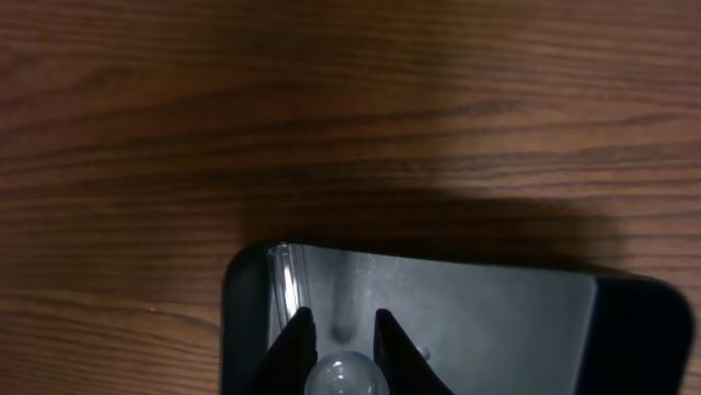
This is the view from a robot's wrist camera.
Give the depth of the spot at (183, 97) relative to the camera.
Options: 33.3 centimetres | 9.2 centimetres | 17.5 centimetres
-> 17.5 centimetres
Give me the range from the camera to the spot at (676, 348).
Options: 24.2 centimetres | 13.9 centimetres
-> 13.9 centimetres
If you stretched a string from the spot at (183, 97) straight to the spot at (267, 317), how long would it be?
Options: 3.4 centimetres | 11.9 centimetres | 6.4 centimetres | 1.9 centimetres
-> 11.9 centimetres
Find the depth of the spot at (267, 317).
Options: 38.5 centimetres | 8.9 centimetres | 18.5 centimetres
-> 18.5 centimetres
